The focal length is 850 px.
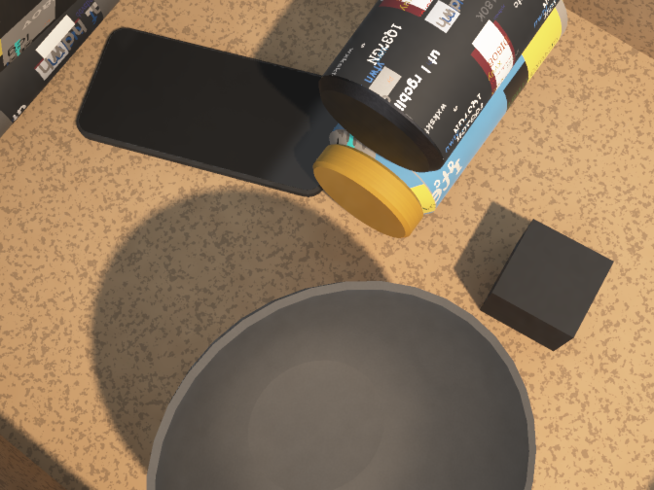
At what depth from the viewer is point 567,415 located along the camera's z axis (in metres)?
0.434

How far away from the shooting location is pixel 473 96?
1.168 feet

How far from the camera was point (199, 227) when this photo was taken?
46.8cm

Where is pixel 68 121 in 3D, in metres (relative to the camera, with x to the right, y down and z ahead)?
(-0.150, -0.072, 0.488)

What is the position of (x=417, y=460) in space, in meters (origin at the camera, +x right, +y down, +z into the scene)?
(0.038, 0.091, 0.358)

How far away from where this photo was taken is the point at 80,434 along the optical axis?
0.440 metres

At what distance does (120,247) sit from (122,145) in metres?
0.058

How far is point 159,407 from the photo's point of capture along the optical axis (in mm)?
442

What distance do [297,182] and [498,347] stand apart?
0.615 ft

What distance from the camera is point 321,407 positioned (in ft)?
1.144

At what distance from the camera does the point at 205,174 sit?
476mm

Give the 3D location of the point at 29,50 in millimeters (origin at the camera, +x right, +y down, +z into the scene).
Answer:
(-159, -105, 451)

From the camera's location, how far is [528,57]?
1.422ft

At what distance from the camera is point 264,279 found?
1.505 ft

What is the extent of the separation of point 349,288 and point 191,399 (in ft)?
0.240

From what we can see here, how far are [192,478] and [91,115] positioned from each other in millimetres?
241
